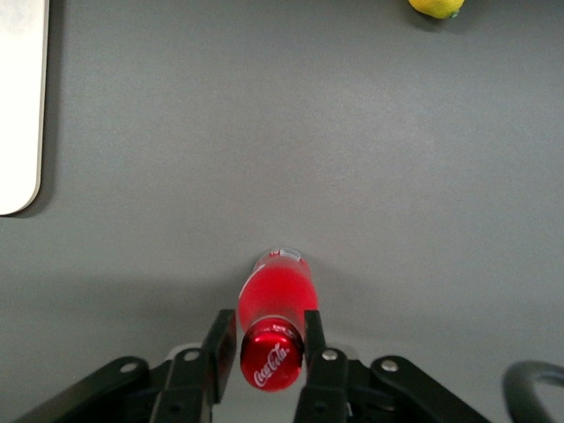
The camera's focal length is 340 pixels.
Operator: Can you measure the surface at (382,270) to the surface at (442,152)?
(a) 35 millimetres
(b) 67 millimetres
(c) 127 millimetres
(d) 240 millimetres
Robot: (c)
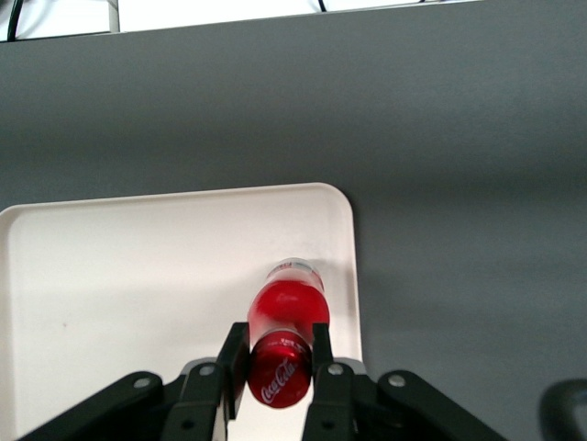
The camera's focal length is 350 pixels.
Operator: Can you measure the tray seen at (138,276) to the surface at (213,289)?
(a) 81 millimetres
(b) 54 millimetres
Robot: (a)
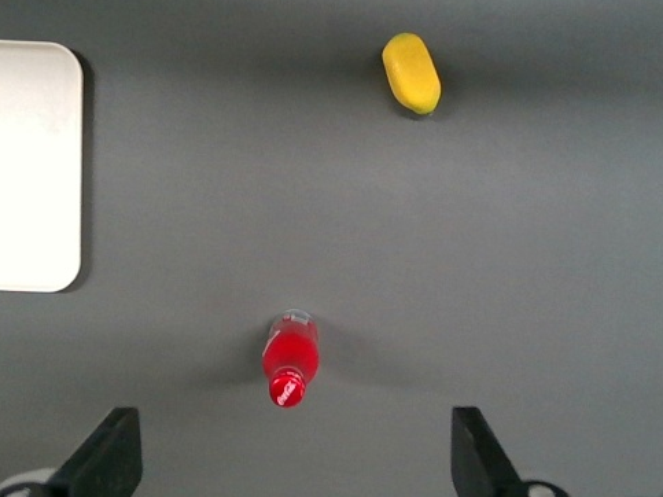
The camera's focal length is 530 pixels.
Operator: Can you measure the bottle seen at (291,360) to the surface at (54,335)?
(a) 116 millimetres
(b) 303 millimetres
(c) 187 millimetres
(d) 71 millimetres
Robot: (b)
